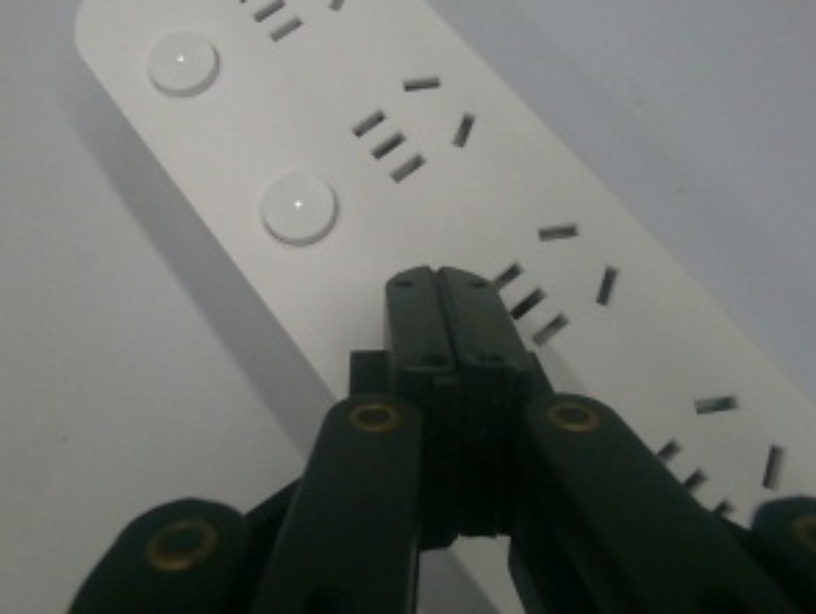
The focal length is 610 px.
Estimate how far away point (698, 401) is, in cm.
10.7
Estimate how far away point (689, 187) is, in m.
0.153
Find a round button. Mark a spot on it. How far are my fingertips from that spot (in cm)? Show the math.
Where the fingertips would meet: at (416, 315), depth ≈ 11.2 cm
Round button: at (184, 56), depth ≈ 12.6 cm
Forward = object depth − fingertip depth = 12.6 − 11.2 = 1.4 cm
Right of the fingertips ≈ -4.7 cm
Down from the fingertips ≈ -5.3 cm
Straight-line distance = √(forward² + right² + down²) = √(1.4² + (-4.7)² + (-5.3)²) = 7.2 cm
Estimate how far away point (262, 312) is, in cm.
14.5
